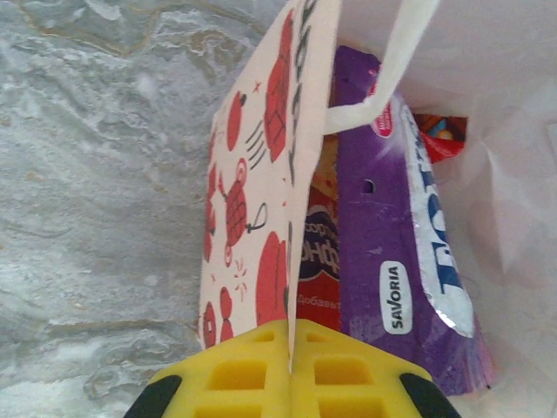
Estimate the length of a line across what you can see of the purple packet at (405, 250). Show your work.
Real span ≈ 4.0 cm
Endpoints: (340, 271), (447, 238)
Span in pixels = √((447 − 340)² + (271 − 238)²) = 112 px
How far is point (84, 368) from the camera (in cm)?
29.2
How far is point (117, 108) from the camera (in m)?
0.292
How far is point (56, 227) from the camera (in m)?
0.281
